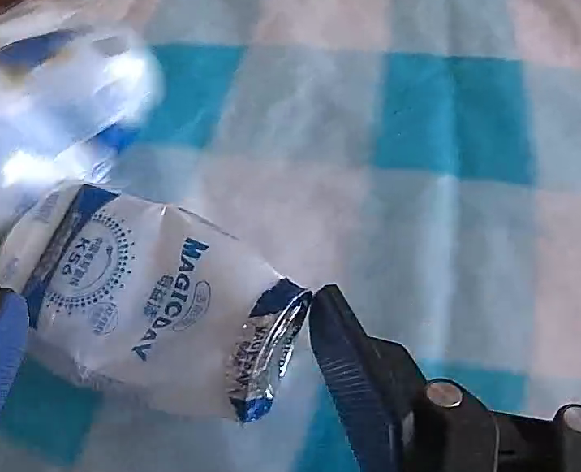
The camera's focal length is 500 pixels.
Of the point at [228, 121] and the crinkled white-and-blue plastic wrapper near [154, 305], the camera is farther from the point at [228, 121].
Between the point at [273, 422] and the point at [213, 100], the nearer to the camera turns out to be the point at [273, 422].
The depth of the point at [360, 54] is 18.4 cm.
Along the camera's viewing axis, the point at [230, 162] is 16.7 cm out.
The estimated depth of the point at [372, 205] from the camera is 15.2 cm.
